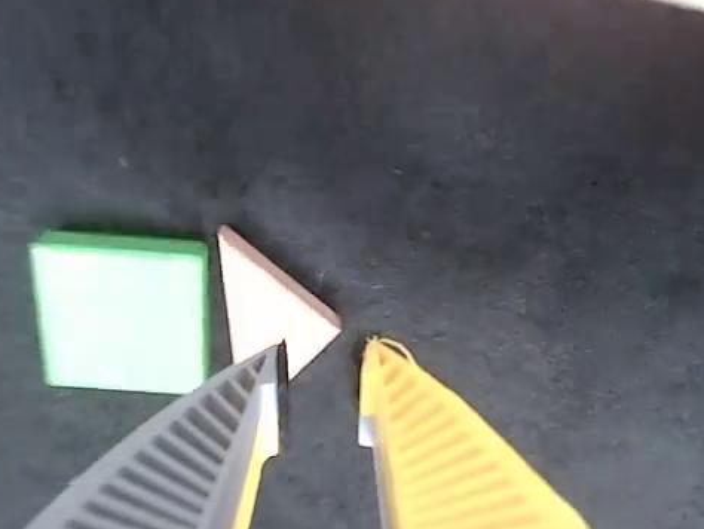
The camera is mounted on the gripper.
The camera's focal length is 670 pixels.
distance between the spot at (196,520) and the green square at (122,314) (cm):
7.5
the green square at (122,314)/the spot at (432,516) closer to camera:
spot at (432,516)
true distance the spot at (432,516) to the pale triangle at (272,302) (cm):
7.5
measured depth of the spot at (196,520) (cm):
8.5
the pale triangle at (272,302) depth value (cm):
15.4
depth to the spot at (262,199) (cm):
14.7
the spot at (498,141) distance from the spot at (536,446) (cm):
8.3
